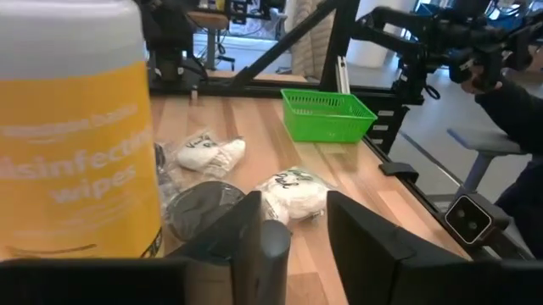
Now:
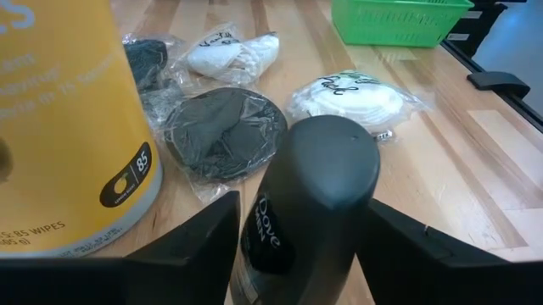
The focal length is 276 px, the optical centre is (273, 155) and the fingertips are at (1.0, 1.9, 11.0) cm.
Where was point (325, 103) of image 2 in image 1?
[277, 194]
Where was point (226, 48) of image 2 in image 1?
[207, 150]
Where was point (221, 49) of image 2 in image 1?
[203, 151]
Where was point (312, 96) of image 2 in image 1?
[269, 188]
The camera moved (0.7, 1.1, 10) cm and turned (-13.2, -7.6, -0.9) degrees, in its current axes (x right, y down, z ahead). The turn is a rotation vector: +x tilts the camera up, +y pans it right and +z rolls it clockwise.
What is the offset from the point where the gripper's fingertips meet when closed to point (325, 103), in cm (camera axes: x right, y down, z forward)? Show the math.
In image 1: (277, 194)
Lens distortion: small
With the camera's turn undone = (277, 194) rotated by (13.2, 7.6, 0.9) degrees = (314, 130)
Shift in y = 130 - 103 = 27 px
Pixels from centre = 130 - 155 = -25 px
Depth = (focal length × move down - pixels from centre × move ahead) / shift = (276 × 1.1 - (-25) × 10) / 27 = (303.6 - (-250)) / 27 = 553.6 / 27 = 20.5 cm
Right of the camera = (x - centre x) × depth / focal length = (325 - 273) × 20.5 / 276 = 3.9 cm
Down from the camera = (y - centre y) × depth / focal length = (103 - 155) × 20.5 / 276 = -3.9 cm
Offset = (right, down, depth) - fingertips = (3.9, -3.9, 20.5) - (1.0, 1.9, 11.0) = (2.9, -5.8, 9.5) cm
Would the fingertips close on that exact spot? no
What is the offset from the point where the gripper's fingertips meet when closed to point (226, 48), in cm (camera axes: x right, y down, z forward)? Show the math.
In image 1: (207, 150)
Lens distortion: small
With the camera's turn undone = (207, 150) rotated by (13.2, 7.6, 0.9) degrees = (244, 85)
Shift in y = 85 - 48 = 37 px
Pixels from centre = 85 - 155 = -70 px
Depth = (focal length × move down - pixels from centre × move ahead) / shift = (276 × 1.1 - (-70) × 10) / 37 = (303.6 - (-700)) / 37 = 1003.6 / 37 = 27.1 cm
Right of the camera = (x - centre x) × depth / focal length = (226 - 273) × 27.1 / 276 = -4.6 cm
Down from the camera = (y - centre y) × depth / focal length = (48 - 155) × 27.1 / 276 = -10.5 cm
Offset = (right, down, depth) - fingertips = (-4.6, -10.5, 27.1) - (1.0, 1.9, 11.0) = (-5.6, -12.4, 16.1) cm
Would the fingertips close on that exact spot? no
